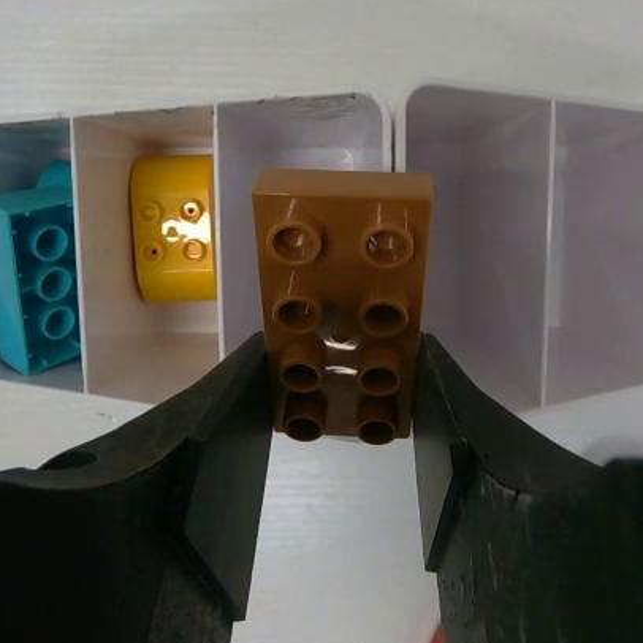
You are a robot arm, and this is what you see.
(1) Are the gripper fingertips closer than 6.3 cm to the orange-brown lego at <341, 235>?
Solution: yes
